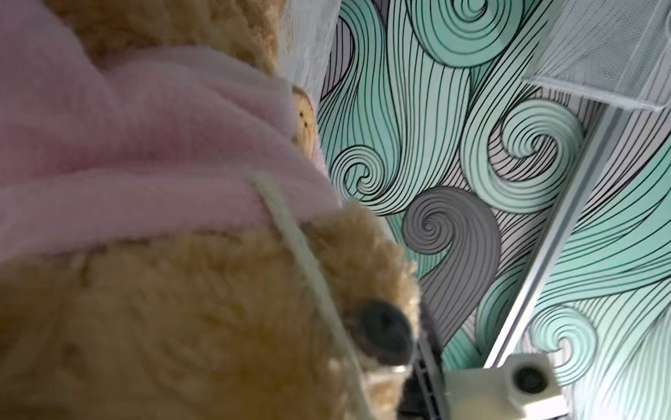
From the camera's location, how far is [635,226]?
0.564 m

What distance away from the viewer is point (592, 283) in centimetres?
59.8

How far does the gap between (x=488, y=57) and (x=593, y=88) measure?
159mm

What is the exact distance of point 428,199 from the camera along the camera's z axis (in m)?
0.655

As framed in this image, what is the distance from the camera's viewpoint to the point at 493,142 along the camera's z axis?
0.606 metres

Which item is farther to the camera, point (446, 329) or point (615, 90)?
point (446, 329)

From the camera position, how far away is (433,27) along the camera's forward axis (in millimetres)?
593

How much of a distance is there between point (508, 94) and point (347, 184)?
0.295 meters

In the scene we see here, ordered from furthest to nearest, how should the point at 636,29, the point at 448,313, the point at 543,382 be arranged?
1. the point at 448,313
2. the point at 636,29
3. the point at 543,382

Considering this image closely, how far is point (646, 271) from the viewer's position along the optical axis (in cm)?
57.2

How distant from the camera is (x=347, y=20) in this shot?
624 mm

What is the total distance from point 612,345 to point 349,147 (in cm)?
53.4

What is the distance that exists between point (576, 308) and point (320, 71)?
1.800 ft

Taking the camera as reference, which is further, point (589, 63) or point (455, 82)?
point (455, 82)

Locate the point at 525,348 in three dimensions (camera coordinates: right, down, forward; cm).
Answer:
(33.4, 23.0, 65.0)

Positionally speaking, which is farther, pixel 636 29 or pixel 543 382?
pixel 636 29

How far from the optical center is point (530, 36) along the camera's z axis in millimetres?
560

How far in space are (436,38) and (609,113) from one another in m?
0.264

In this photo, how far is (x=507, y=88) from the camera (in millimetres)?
584

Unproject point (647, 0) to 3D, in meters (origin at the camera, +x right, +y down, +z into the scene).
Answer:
(0.375, -0.235, 0.462)

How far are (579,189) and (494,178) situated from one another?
0.118 meters

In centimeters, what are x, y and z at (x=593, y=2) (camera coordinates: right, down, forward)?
(31.0, -23.2, 46.0)

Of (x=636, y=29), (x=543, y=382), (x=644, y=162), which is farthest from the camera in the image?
(x=644, y=162)
